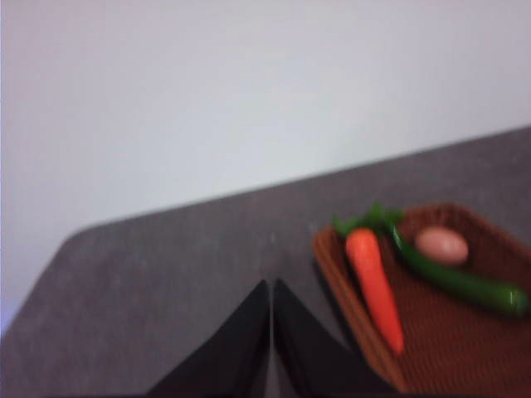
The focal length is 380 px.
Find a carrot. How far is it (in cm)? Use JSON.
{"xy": [375, 286], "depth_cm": 38.5}
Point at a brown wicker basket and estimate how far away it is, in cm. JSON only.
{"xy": [448, 349], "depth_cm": 34.8}
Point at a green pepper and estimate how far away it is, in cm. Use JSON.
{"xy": [456, 278], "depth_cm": 38.9}
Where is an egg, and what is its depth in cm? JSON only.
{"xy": [441, 245], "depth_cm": 42.9}
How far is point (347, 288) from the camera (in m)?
0.373
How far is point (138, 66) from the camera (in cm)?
65.4
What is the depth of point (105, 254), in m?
0.652
